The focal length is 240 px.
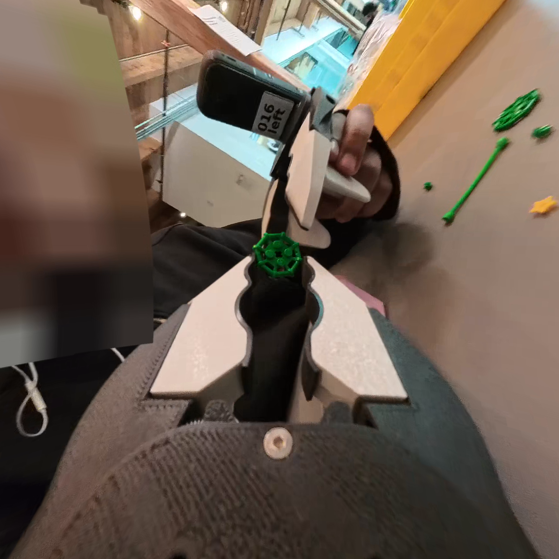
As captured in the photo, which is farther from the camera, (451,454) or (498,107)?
(498,107)

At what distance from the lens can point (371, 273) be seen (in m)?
0.261

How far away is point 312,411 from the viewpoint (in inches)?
8.92

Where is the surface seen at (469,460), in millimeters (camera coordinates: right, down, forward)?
(41, 39, 51)

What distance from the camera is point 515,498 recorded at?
0.085 metres

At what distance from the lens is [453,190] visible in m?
0.207

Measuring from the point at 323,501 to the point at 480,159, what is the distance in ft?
0.851

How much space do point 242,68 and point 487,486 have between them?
0.257 m

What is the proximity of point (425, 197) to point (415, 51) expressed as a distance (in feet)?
0.984

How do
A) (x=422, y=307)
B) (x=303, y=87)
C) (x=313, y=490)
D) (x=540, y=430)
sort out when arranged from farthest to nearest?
(x=303, y=87) → (x=422, y=307) → (x=540, y=430) → (x=313, y=490)

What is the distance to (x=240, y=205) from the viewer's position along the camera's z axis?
417.1 cm

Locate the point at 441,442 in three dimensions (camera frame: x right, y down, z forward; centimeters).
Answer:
(3.6, 3.7, 5.4)

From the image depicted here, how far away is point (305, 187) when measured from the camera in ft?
0.415

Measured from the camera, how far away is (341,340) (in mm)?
79

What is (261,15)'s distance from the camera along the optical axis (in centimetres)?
441.2

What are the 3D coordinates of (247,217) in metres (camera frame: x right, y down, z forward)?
(-0.567, -1.113, 4.266)

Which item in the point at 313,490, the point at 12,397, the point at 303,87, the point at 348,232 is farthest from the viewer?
the point at 303,87

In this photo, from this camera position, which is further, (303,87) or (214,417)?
(303,87)

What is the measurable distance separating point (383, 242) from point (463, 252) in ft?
0.366

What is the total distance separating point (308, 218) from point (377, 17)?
2.231 ft

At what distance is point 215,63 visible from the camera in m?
0.176

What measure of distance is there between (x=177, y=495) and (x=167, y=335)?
0.153ft

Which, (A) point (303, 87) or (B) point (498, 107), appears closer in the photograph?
(B) point (498, 107)
